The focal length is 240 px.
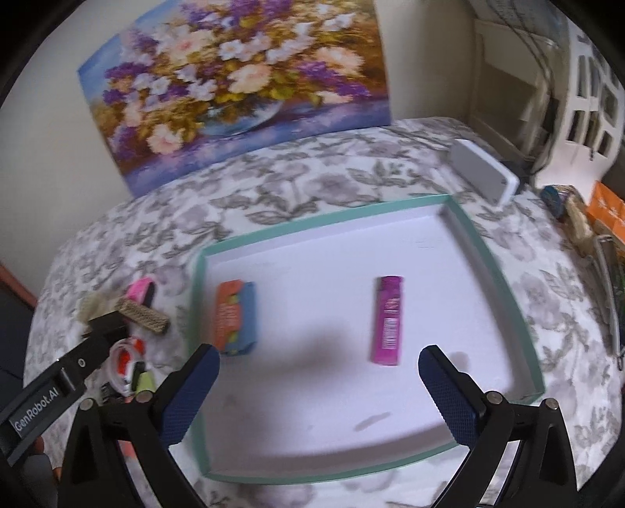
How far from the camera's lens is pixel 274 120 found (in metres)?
0.368

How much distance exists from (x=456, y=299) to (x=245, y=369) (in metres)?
0.205

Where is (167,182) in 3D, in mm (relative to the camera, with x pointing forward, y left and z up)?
(421, 323, 201)

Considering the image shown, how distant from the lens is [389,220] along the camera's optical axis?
0.831 ft

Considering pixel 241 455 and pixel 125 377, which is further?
pixel 125 377

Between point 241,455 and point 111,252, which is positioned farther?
point 111,252

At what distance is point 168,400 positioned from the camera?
61 millimetres

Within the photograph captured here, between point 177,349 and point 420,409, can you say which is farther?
point 177,349

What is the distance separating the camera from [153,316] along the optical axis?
0.738 feet

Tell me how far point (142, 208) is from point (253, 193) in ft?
0.927

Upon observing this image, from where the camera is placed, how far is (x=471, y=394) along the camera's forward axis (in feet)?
0.209

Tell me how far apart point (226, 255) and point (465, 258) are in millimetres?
262

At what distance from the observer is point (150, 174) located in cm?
39.6

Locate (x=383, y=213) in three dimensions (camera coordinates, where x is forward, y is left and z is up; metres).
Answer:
(0.246, -0.072, 0.067)

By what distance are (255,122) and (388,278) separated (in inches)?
14.47

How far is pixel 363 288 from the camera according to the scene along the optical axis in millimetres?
222

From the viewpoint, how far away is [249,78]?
29.9 centimetres
